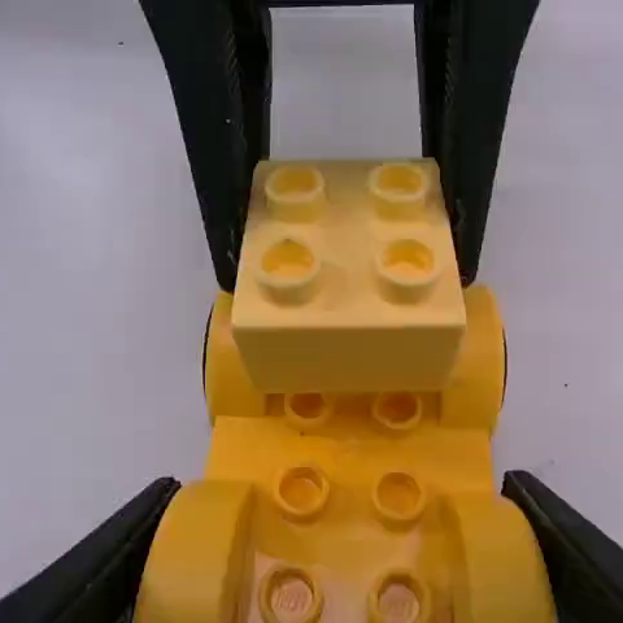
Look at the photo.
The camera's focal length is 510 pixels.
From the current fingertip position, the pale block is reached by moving 0.0 in to the right, 1.9 in up and 0.1 in forward.
